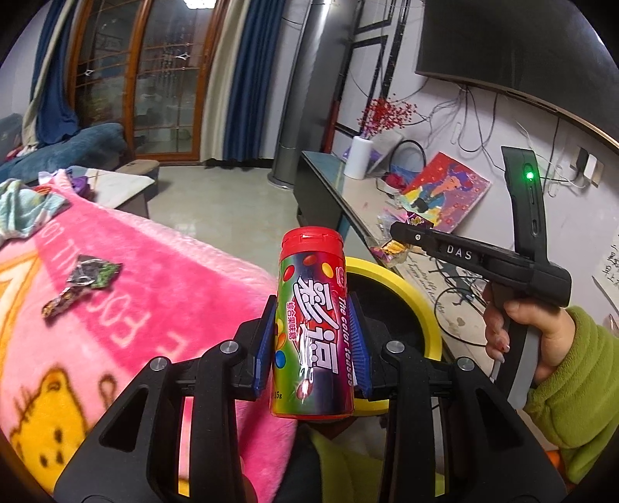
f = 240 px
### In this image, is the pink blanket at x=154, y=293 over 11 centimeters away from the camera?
Yes.

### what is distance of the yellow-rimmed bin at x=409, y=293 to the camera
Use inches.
Approx. 15 inches.

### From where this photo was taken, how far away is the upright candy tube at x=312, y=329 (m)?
Approx. 0.09 meters.

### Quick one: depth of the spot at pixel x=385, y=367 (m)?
Approx. 0.07 meters.

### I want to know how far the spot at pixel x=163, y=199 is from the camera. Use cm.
Approx. 143 centimeters.

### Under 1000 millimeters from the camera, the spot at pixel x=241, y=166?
No.

